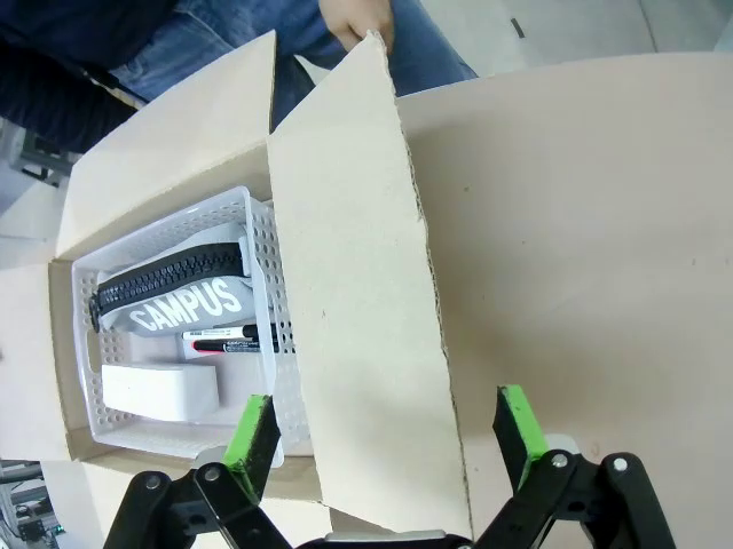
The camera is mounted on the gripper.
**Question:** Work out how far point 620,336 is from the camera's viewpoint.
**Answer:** Approximately 10.3 in.

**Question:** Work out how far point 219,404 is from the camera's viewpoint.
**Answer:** Approximately 14.4 in.

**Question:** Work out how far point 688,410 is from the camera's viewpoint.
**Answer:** Approximately 9.4 in.

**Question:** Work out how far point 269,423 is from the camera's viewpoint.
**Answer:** Approximately 5.3 in.

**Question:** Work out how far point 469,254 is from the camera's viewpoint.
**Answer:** Approximately 11.8 in.

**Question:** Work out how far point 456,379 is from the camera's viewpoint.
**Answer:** Approximately 11.7 in.

